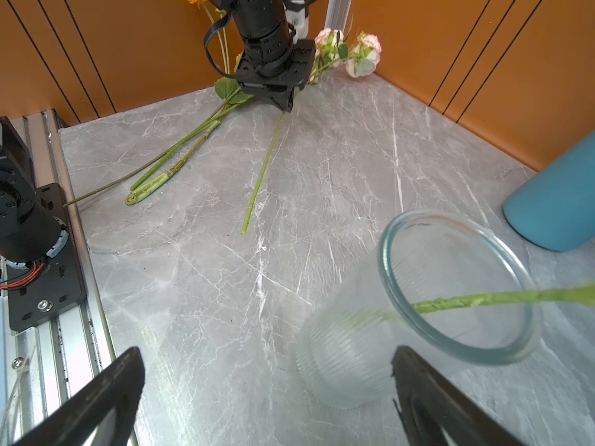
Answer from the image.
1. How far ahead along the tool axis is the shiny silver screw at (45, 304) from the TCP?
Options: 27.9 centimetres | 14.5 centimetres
14.5 centimetres
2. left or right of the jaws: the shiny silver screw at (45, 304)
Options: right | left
left
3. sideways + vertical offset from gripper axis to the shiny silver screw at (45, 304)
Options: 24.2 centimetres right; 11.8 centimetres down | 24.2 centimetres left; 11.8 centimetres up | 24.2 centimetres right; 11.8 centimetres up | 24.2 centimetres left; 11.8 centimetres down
24.2 centimetres left; 11.8 centimetres down
